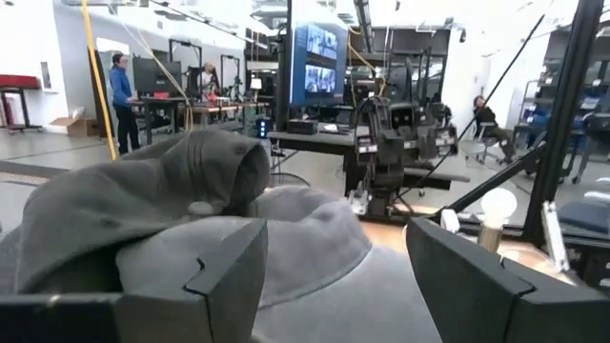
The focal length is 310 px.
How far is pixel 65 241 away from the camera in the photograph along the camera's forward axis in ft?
0.430

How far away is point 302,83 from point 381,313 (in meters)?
1.200

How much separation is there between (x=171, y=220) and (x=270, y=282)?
2.85 inches

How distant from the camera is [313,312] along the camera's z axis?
164 millimetres

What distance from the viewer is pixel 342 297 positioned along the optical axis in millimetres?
171

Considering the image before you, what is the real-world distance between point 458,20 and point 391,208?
5021mm

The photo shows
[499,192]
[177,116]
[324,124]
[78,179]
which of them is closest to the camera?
[78,179]

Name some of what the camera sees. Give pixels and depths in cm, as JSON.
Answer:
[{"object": "cap", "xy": [285, 257], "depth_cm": 17.1}]

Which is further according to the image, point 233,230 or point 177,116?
point 177,116

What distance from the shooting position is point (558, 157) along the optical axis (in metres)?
0.669

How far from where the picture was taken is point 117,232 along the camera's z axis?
0.145 meters

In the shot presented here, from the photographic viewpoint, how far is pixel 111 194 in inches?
6.57

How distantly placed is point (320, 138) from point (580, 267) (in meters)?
0.873

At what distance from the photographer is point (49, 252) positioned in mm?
127

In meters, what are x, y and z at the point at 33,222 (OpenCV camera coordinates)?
(-0.122, 0.021, 0.136)

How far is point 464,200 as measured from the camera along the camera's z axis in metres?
0.737

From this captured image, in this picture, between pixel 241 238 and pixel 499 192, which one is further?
pixel 499 192

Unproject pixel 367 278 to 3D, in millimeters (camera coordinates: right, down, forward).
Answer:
(36, 62, 185)
